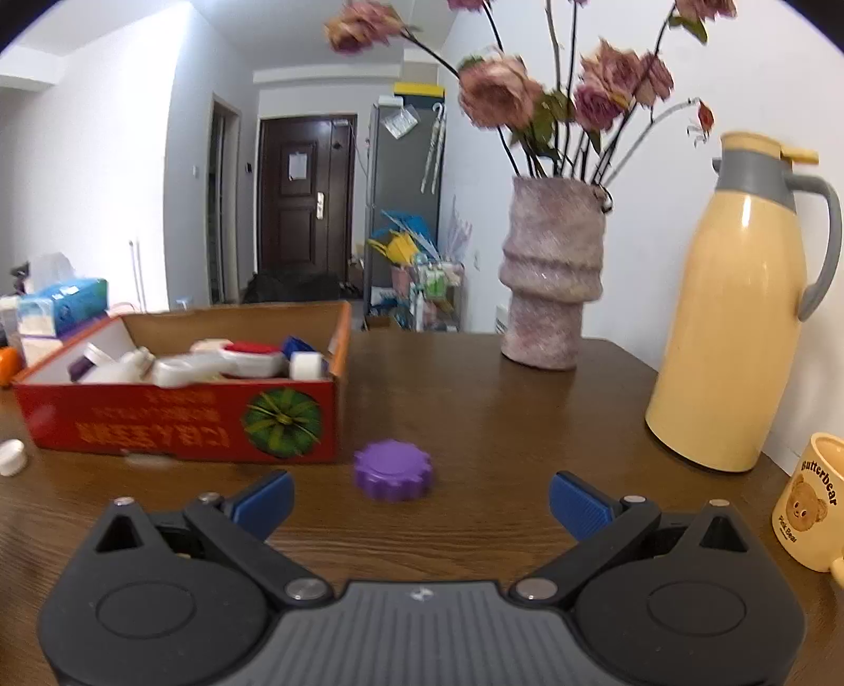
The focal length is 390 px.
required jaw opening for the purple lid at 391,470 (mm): 53
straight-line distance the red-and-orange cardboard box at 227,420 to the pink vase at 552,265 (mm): 377
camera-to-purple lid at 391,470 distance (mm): 261
